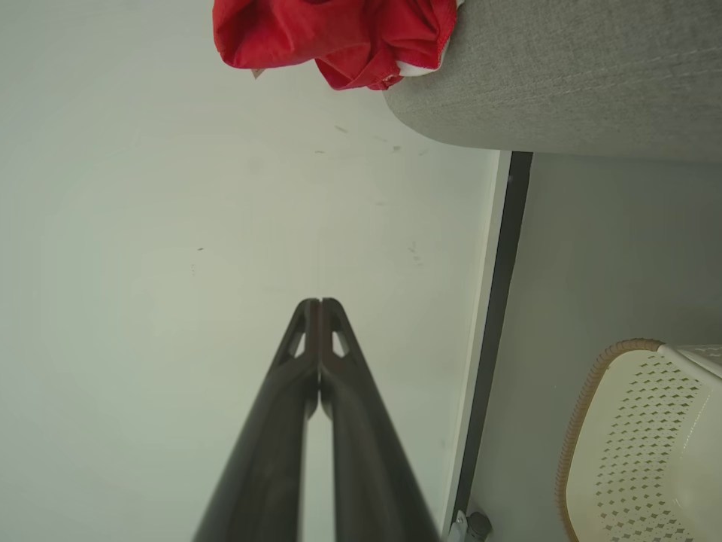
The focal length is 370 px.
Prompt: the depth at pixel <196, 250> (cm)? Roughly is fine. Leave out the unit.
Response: 61

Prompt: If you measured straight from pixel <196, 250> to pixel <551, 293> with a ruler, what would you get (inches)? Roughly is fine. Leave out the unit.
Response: 24

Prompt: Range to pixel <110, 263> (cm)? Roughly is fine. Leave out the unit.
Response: 58

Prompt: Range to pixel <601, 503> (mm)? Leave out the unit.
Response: 454

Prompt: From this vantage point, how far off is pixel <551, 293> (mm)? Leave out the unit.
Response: 649

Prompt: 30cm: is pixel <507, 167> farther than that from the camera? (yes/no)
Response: yes

